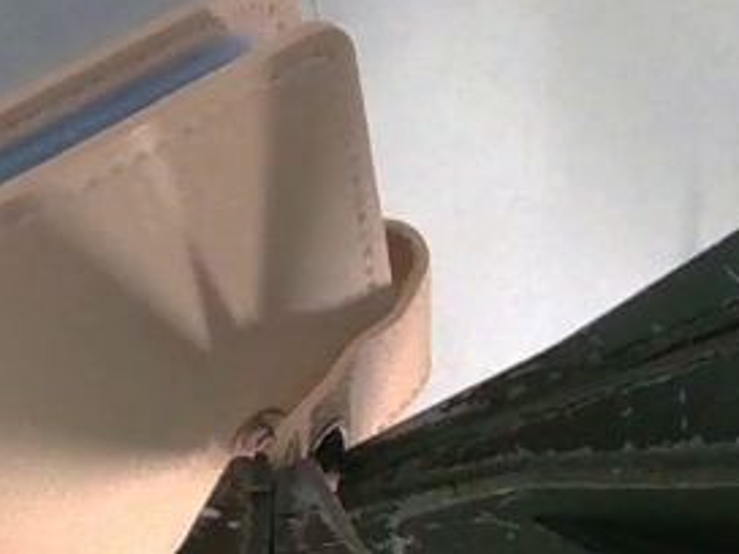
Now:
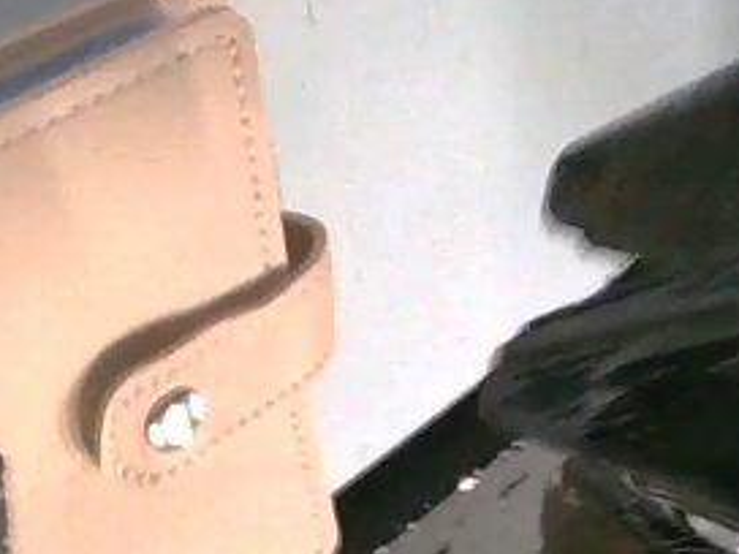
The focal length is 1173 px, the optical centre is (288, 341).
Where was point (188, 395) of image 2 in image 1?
moved
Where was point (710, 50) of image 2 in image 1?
out of view
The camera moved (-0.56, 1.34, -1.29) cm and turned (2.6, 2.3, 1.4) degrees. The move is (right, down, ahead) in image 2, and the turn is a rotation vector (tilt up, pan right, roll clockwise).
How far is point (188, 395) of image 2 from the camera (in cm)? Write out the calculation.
In image 1: it moved, so can't triangulate
Depth by eye ≈ 17.2 cm
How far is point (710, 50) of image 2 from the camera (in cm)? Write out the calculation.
In image 1: out of view, so can't triangulate
Depth by eye ≈ 24.3 cm
